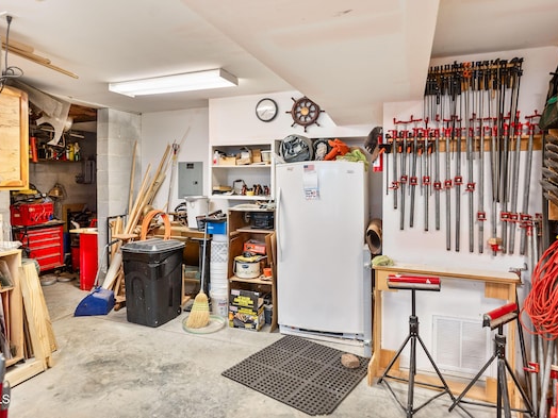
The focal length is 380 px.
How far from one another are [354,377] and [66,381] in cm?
222

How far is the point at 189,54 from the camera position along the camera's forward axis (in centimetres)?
310

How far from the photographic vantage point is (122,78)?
3787mm

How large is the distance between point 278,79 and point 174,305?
268 centimetres

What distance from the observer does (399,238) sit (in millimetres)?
3090

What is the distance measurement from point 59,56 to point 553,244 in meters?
3.96

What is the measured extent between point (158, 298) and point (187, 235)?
3.46 ft

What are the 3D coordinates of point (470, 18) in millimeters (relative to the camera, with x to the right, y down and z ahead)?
(1127, -1125, 2274)

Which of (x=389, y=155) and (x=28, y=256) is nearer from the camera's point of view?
(x=389, y=155)

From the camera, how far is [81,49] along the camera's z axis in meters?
3.00

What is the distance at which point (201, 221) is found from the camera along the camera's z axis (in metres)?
4.51

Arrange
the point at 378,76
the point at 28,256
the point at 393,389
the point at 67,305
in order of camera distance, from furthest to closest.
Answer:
the point at 28,256 > the point at 67,305 > the point at 393,389 > the point at 378,76

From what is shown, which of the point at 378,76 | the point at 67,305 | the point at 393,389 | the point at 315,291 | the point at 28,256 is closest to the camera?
the point at 378,76

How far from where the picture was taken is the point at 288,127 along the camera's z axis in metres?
4.30

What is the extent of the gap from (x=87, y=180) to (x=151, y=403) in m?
5.21

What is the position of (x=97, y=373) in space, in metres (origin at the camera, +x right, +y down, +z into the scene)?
(-1.45, 1.32, 3.03)

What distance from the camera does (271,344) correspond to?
3.61 metres

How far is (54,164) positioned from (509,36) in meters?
6.77

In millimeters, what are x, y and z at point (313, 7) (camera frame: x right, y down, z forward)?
(130, -760, 1446)

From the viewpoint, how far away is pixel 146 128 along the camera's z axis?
5664mm

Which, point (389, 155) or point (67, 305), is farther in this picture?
point (67, 305)

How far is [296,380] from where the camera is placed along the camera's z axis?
294 centimetres

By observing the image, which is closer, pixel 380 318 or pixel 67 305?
pixel 380 318
